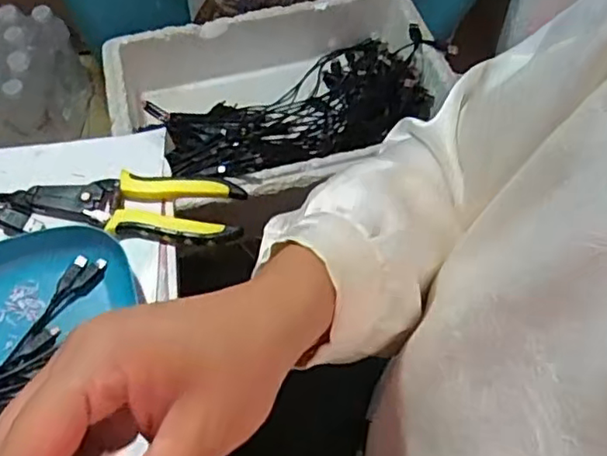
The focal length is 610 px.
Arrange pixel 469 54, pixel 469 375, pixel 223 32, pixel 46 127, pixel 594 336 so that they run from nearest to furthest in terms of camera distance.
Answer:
pixel 594 336, pixel 469 375, pixel 223 32, pixel 46 127, pixel 469 54

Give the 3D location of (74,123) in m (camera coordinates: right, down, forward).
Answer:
(-0.436, -0.202, 1.132)

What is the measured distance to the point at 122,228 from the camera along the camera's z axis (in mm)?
468

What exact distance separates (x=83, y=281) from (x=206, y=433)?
0.261 meters

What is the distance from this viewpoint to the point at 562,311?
25.1cm

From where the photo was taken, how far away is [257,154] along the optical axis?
0.713m

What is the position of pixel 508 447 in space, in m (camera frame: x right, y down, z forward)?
(0.083, 0.086, 0.272)

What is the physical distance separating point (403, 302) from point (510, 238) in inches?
2.72

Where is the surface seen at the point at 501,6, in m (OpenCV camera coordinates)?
(0.334, -0.377, 1.009)

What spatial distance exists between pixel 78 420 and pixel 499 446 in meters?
0.169

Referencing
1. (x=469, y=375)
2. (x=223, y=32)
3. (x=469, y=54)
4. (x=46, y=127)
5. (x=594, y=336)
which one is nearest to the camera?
(x=594, y=336)

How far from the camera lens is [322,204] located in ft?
1.117

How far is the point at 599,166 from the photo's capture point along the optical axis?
9.60 inches

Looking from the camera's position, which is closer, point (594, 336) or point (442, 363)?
point (594, 336)

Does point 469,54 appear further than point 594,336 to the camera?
Yes

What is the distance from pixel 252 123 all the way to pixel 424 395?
0.494m

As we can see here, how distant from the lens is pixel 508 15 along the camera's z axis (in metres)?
0.870

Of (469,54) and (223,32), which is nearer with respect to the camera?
(223,32)

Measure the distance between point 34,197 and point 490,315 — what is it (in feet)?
1.189

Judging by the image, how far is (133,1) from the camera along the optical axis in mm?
785

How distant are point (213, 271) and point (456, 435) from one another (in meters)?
0.322

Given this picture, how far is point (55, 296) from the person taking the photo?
17.52 inches

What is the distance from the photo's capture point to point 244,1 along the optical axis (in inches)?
32.62
